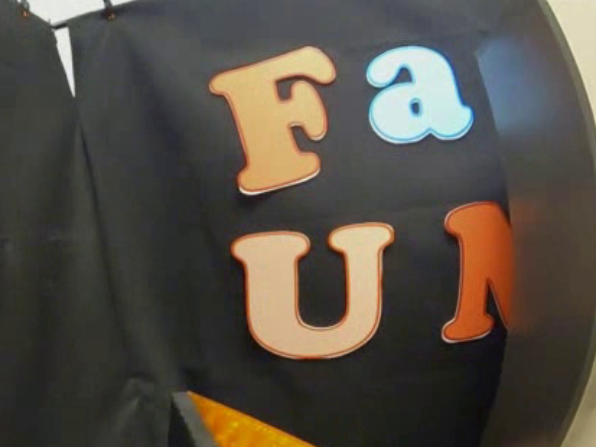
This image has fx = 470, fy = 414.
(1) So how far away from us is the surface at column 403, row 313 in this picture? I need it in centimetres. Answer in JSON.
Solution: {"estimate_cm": 91.3}
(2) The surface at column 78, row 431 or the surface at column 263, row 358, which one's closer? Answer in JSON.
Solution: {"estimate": "surface at column 78, row 431"}
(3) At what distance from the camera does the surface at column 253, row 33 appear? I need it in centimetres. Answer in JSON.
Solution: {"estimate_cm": 93.6}
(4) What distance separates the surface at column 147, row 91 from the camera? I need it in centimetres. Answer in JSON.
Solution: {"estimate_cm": 95.4}
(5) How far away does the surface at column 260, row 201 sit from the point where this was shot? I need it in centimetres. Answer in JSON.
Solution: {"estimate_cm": 93.9}
